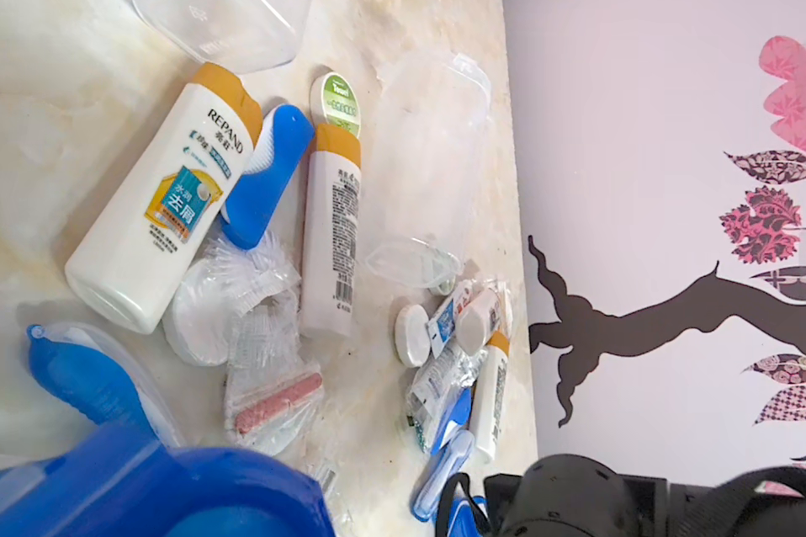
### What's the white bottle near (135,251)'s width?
Approx. 3.8 centimeters

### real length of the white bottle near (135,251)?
Approx. 12.0 centimeters

